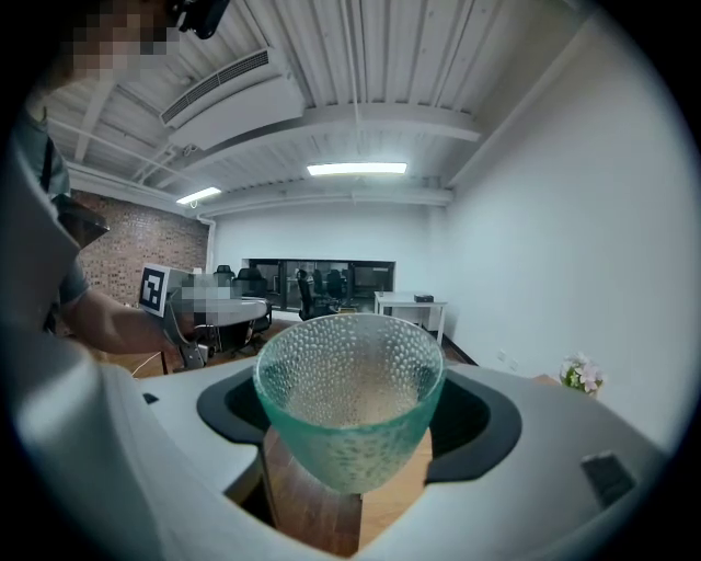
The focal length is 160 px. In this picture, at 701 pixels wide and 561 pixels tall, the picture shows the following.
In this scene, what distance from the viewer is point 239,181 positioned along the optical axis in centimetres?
235.0

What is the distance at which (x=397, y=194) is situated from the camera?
1.98 meters

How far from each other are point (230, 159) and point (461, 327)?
3.70 metres

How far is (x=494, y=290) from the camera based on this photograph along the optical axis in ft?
3.90

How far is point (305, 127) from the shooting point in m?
1.14

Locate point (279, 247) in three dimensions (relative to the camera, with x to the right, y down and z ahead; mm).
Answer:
(-1314, -525, 2918)

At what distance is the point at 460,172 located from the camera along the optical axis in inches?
58.55

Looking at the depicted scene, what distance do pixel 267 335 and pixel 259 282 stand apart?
0.81m

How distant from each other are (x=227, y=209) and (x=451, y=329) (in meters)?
4.04

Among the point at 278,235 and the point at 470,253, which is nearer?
the point at 470,253

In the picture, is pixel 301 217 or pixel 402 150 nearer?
pixel 402 150

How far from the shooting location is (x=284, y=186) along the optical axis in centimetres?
258.4

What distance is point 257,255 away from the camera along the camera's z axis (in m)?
2.98

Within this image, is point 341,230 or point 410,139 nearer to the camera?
point 410,139

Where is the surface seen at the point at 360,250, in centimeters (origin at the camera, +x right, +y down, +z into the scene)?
(17.3, -42.0, 275.6)

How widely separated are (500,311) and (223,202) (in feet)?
13.18

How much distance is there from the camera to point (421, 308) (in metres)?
2.62

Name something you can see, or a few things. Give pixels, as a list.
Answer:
- cup [351, 422]
